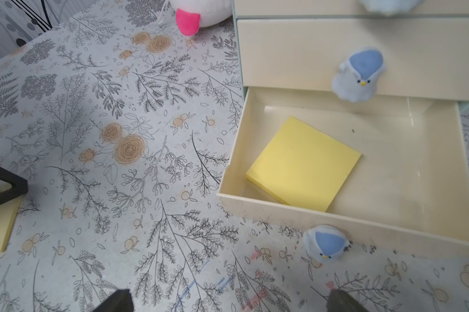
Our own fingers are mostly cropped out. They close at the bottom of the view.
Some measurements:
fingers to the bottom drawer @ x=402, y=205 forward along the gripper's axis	0.094 meters.
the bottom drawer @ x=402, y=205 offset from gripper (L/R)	Right: 0.150 meters.
